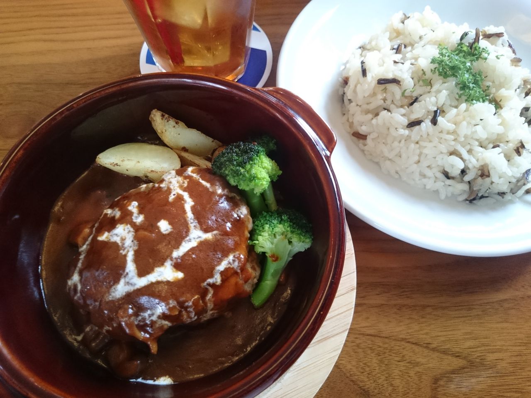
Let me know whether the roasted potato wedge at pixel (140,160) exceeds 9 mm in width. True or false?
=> True
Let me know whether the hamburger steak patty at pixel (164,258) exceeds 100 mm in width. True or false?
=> False
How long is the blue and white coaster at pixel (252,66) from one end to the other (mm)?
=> About 102 mm.
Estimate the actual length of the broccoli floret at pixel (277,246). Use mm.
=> I make the broccoli floret at pixel (277,246) about 59 mm.
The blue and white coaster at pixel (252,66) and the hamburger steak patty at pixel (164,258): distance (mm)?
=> I'd say 188 mm.
